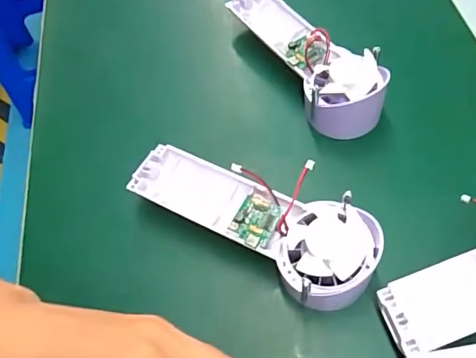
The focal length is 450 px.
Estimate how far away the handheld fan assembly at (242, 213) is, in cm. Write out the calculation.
Opposite edges: (155, 146), (366, 286)
Physical size ≈ 17.4 cm
Apparent size = √((366 − 155)² + (286 − 146)²) = 253 px
Depth = focal length × physical size / apparent size = 450 × 17.4 / 253 = 30.9 cm
